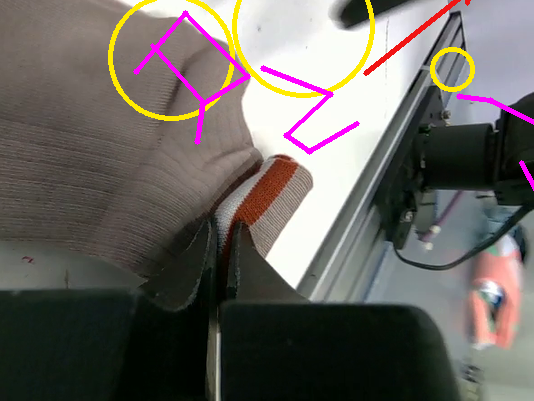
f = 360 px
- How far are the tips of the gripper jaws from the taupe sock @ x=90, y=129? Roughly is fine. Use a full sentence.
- Distance from the claw tips to the taupe sock @ x=90, y=129 is estimated at 7 cm.
